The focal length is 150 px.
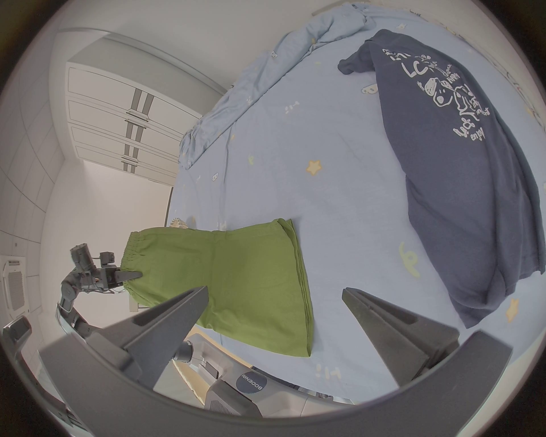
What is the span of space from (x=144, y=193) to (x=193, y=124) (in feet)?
9.390

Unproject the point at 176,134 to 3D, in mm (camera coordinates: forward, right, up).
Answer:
(1219, -990, 864)

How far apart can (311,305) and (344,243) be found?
0.122 meters

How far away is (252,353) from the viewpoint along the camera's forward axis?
28.1 cm

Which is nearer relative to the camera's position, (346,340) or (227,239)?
(346,340)

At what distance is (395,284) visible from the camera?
0.513 feet

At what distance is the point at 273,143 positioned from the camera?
0.384 metres

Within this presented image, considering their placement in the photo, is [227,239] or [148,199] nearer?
[227,239]

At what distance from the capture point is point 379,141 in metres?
0.205

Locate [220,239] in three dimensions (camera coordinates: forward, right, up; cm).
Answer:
(39.7, -14.6, -5.8)

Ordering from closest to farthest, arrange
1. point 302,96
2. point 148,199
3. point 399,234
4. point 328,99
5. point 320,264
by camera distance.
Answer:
point 399,234 → point 320,264 → point 328,99 → point 302,96 → point 148,199

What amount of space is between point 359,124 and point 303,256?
0.918 ft

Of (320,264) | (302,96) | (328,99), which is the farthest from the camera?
(302,96)

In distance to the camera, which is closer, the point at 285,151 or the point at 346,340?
the point at 346,340

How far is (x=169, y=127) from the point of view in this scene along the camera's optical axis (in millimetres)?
1111

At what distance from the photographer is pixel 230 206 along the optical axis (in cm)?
45.5

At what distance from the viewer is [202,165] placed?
768 millimetres

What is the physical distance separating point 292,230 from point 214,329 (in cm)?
32.5

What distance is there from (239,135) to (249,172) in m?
0.235

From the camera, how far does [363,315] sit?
6.3 centimetres

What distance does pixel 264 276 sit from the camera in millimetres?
296

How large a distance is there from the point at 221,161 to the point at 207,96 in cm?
119.1

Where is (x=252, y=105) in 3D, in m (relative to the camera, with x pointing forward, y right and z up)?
(0.547, -0.088, 0.497)
